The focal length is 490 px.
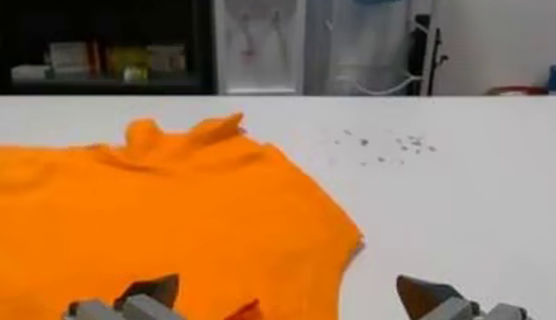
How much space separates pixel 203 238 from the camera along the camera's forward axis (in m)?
0.366

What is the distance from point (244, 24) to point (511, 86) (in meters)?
1.240

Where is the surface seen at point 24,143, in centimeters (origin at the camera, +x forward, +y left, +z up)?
(51.7, 27.1, 1.8)

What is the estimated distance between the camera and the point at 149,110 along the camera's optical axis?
0.608 metres

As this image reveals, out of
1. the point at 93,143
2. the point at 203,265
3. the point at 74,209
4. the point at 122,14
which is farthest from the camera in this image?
the point at 122,14

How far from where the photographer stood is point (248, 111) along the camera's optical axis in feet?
1.987

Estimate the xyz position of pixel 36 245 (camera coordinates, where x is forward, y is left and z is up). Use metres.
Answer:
(0.356, 0.178, -0.063)

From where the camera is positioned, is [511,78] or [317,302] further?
[511,78]

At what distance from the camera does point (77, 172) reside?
1.501 feet

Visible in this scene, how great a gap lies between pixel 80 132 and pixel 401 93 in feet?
5.446

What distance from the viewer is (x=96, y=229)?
37.4 cm

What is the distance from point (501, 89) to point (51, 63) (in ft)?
6.061

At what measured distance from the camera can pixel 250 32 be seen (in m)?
1.655

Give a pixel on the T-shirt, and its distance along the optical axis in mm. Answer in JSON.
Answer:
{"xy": [5, 233], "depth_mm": 367}

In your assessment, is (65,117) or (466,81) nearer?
(65,117)

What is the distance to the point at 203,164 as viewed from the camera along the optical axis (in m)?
0.464

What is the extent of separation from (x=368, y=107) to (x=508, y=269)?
0.320m

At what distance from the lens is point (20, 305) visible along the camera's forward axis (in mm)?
296
